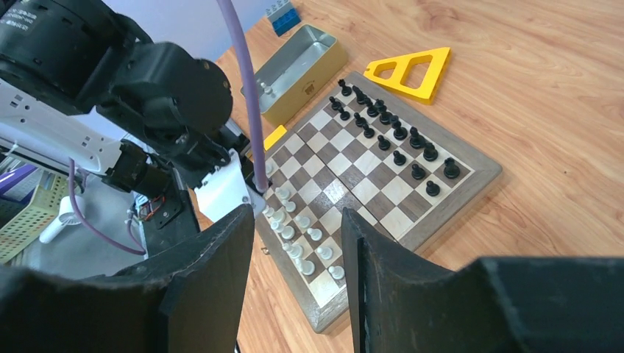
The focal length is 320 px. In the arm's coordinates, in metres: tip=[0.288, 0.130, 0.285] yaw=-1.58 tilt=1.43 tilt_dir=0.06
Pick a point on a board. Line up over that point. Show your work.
Board: pixel (328, 163)
Where the gripper would land: (408, 300)
Offset right in the picture ≈ -0.082 m
Offset up in the picture ≈ 0.193 m
Picture right, in the arm's axes = (cos(yaw), sin(yaw)) = (cos(-1.58), sin(-1.58)) = (-0.009, -1.000)
Picture up, in the arm's axes = (-sin(yaw), cos(yaw)) = (1.000, -0.009)
Move = offset right × picture right + offset up × picture up = -0.082 × (-0.009, -1.000) + 0.193 × (1.000, -0.009) = (0.194, 0.080) m
New position = tip + move = (0.288, 0.130) + (0.194, 0.080) = (0.482, 0.210) m
Distance to move = √(0.194² + 0.080²) = 0.210 m
Already lined up (within 0.02 m)? 0.210 ≥ 0.02, so no
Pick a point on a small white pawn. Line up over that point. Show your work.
Small white pawn: pixel (336, 271)
Where the gripper would land: (408, 300)
Offset right in the picture ≈ -0.075 m
Offset up in the picture ≈ 0.034 m
Picture right, in the arm's axes = (cos(yaw), sin(yaw)) = (cos(-1.58), sin(-1.58)) = (-0.009, -1.000)
Picture up, in the arm's axes = (-sin(yaw), cos(yaw)) = (1.000, -0.009)
Move = offset right × picture right + offset up × picture up = -0.075 × (-0.009, -1.000) + 0.034 × (1.000, -0.009) = (0.035, 0.075) m
New position = tip + move = (0.288, 0.130) + (0.035, 0.075) = (0.323, 0.205) m
Distance to move = √(0.035² + 0.075²) = 0.083 m
Already lined up (within 0.02 m)? 0.083 ≥ 0.02, so no
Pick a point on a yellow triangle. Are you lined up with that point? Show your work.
Yellow triangle: pixel (436, 56)
Where the gripper would land: (408, 300)
Offset right in the picture ≈ 0.099 m
Offset up in the picture ≈ 0.334 m
Picture right, in the arm's axes = (cos(yaw), sin(yaw)) = (cos(-1.58), sin(-1.58)) = (-0.009, -1.000)
Picture up, in the arm's axes = (-sin(yaw), cos(yaw)) = (1.000, -0.009)
Move = offset right × picture right + offset up × picture up = 0.099 × (-0.009, -1.000) + 0.334 × (1.000, -0.009) = (0.333, -0.102) m
New position = tip + move = (0.288, 0.130) + (0.333, -0.102) = (0.621, 0.028) m
Distance to move = √(0.333² + (-0.102)²) = 0.348 m
Lined up (within 0.02 m)? 0.348 ≥ 0.02, so no
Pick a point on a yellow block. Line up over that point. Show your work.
Yellow block: pixel (278, 134)
Where the gripper would land: (408, 300)
Offset right in the picture ≈ -0.174 m
Offset up in the picture ≈ 0.281 m
Picture right, in the arm's axes = (cos(yaw), sin(yaw)) = (cos(-1.58), sin(-1.58)) = (-0.009, -1.000)
Picture up, in the arm's axes = (-sin(yaw), cos(yaw)) = (1.000, -0.009)
Move = offset right × picture right + offset up × picture up = -0.174 × (-0.009, -1.000) + 0.281 × (1.000, -0.009) = (0.283, 0.171) m
New position = tip + move = (0.288, 0.130) + (0.283, 0.171) = (0.571, 0.301) m
Distance to move = √(0.283² + 0.171²) = 0.331 m
Already lined up (within 0.02 m)? 0.331 ≥ 0.02, so no
